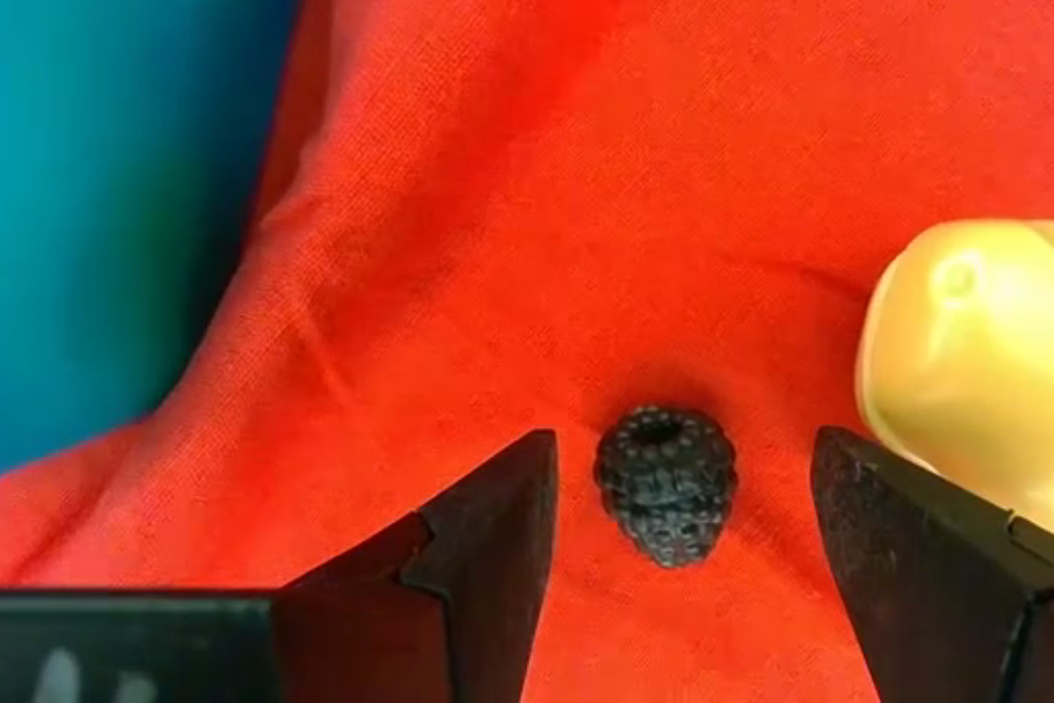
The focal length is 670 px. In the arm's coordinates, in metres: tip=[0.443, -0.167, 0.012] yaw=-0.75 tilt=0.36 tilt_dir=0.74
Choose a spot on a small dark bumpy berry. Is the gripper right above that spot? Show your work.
Small dark bumpy berry: pixel (667, 482)
Spot straight below the gripper: (666, 454)
Gap right in the image: about 0.001 m
Gap up in the image: about -0.005 m
Image right, in the arm's axes = (cos(yaw), sin(yaw)) = (cos(-0.75), sin(-0.75)) = (0.732, -0.682)
Image up, in the arm's axes = (-sin(yaw), cos(yaw)) = (0.682, 0.732)
Move = gap right * image right + gap up * image up = 0.001 * (0.732, -0.682) + (-0.005) * (0.682, 0.732) = (-0.003, -0.004) m
New position = tip + move = (0.443, -0.167) + (-0.003, -0.004) = (0.440, -0.171) m
Length of the move = sqrt((-0.003)^2 + (-0.004)^2) = 0.005 m
Lined up (within 0.02 m)? 0.005 < 0.02, so yes
